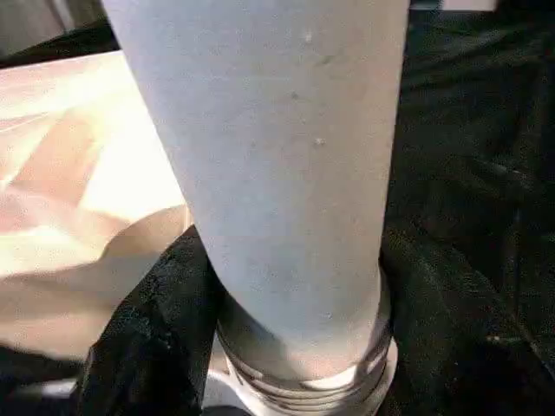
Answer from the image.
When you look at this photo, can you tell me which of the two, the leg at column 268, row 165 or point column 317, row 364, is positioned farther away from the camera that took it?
Point column 317, row 364.
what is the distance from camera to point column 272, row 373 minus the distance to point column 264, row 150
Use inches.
Around 1.3 inches.
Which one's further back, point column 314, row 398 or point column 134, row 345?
Point column 314, row 398.
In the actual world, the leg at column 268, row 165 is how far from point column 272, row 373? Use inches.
Around 2.3 inches.
